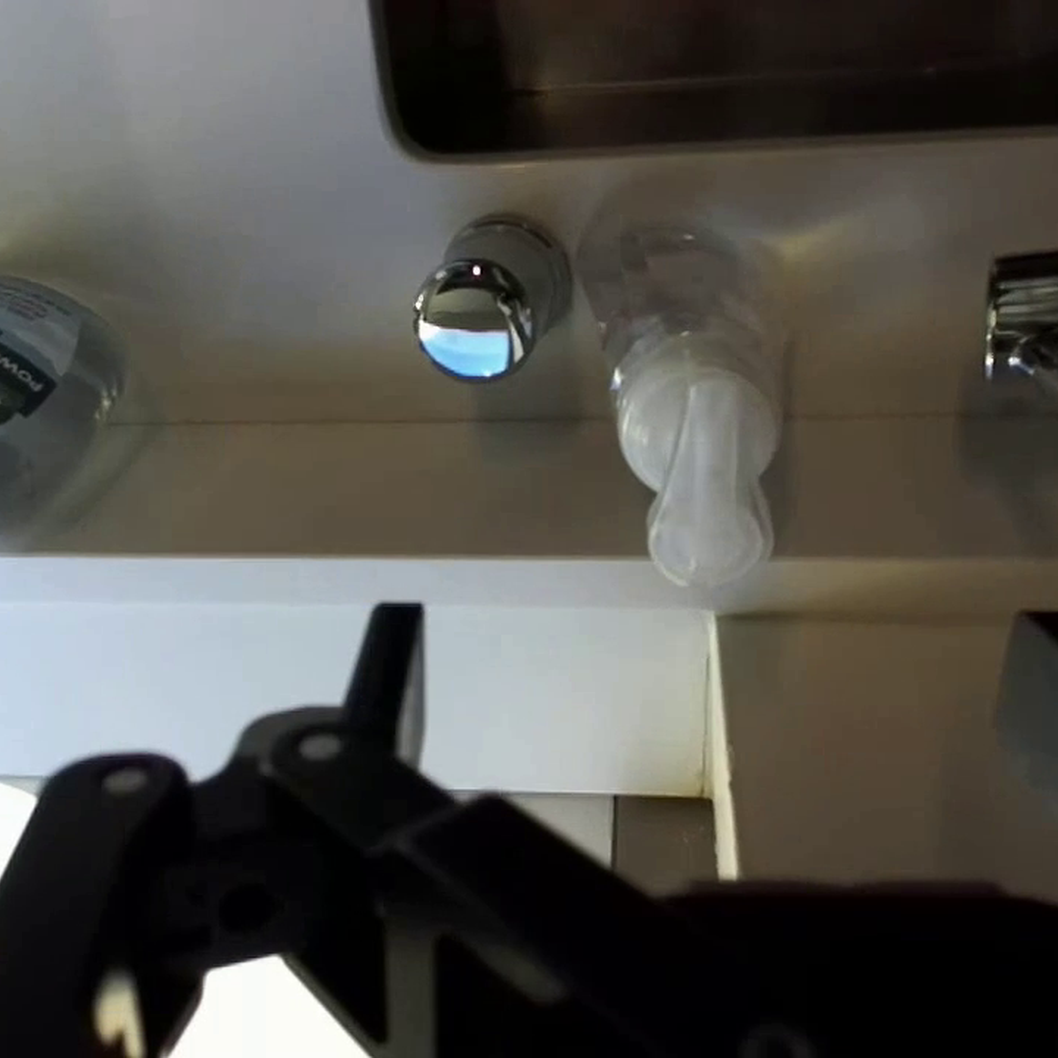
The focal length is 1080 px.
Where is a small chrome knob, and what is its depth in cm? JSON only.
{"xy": [497, 291], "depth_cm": 33.7}
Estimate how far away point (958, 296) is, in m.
0.383
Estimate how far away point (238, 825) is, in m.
0.111
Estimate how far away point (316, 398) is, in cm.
42.8
